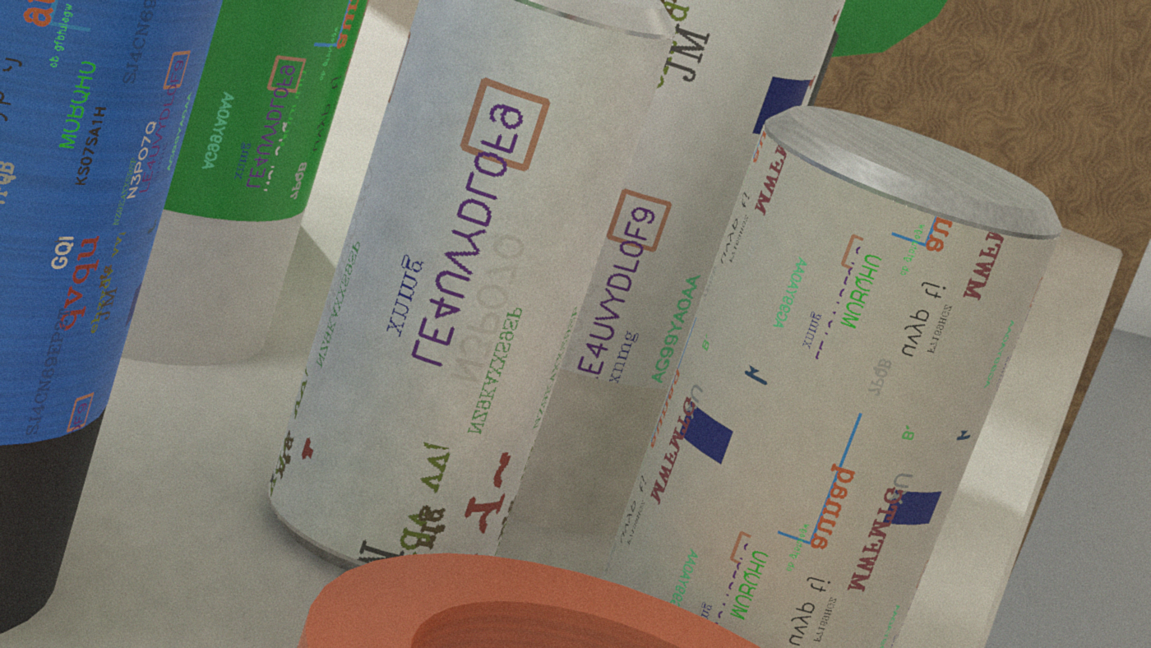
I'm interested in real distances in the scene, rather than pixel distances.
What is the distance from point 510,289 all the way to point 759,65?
0.094 m

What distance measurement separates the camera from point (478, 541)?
0.490 metres

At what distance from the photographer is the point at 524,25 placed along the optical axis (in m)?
0.449

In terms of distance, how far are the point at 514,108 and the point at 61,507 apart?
0.391ft

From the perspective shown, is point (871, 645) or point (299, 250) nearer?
point (871, 645)

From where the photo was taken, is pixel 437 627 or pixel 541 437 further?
pixel 541 437

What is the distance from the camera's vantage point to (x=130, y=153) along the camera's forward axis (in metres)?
0.385

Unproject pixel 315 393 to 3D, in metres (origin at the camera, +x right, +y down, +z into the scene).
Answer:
(-0.056, 0.015, 0.484)

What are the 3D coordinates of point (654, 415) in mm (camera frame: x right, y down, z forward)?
(19, 22, 548)

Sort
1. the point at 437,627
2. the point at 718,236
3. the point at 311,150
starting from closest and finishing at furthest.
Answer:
the point at 437,627 < the point at 718,236 < the point at 311,150

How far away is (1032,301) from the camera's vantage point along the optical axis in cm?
47.0

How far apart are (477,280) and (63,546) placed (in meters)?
0.099

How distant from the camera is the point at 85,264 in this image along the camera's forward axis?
1.272 ft

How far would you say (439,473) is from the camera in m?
0.477

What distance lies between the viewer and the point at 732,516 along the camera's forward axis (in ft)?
1.531

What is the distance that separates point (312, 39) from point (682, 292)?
111 mm

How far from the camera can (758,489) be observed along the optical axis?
0.464 m

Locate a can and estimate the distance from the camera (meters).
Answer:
(833, 381), 0.455 meters
